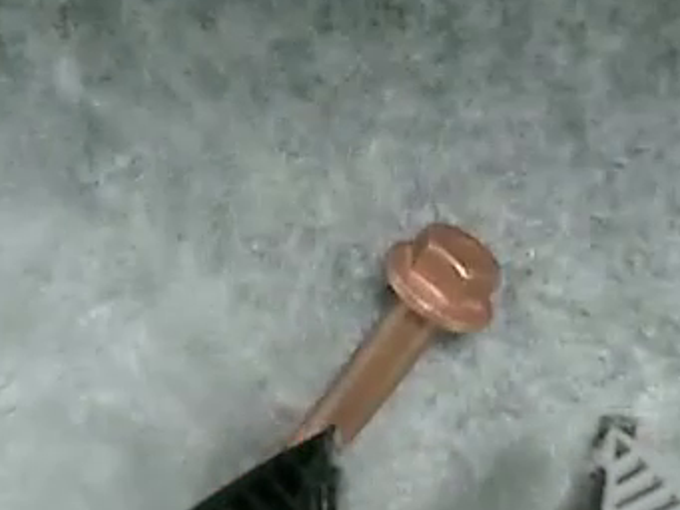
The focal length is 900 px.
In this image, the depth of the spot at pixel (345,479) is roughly 0.178 m.
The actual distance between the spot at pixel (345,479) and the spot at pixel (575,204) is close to 0.071 m.
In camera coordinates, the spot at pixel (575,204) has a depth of 0.155 m.
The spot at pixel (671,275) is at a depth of 0.155 m.
